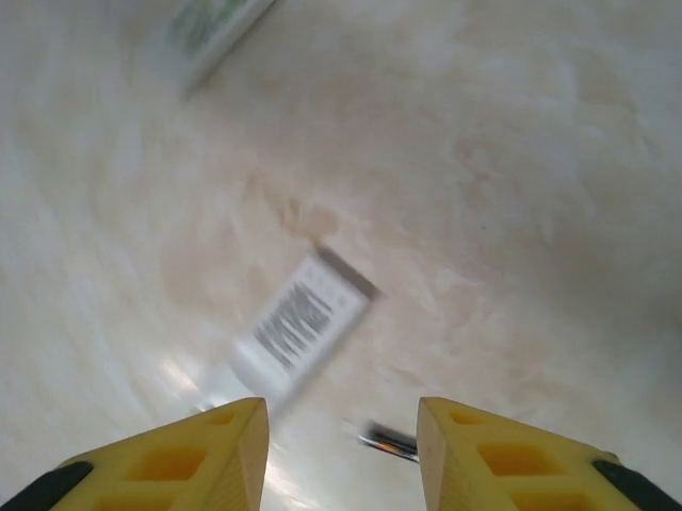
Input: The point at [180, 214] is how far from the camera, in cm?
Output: 29.6 centimetres
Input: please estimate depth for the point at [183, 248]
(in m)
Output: 0.290 metres
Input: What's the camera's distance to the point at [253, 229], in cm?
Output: 28.2 centimetres
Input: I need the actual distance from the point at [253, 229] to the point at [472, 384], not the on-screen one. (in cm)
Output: 16.8 centimetres
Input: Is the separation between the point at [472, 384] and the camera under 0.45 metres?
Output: yes
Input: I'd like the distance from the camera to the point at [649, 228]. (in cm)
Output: 23.4 centimetres
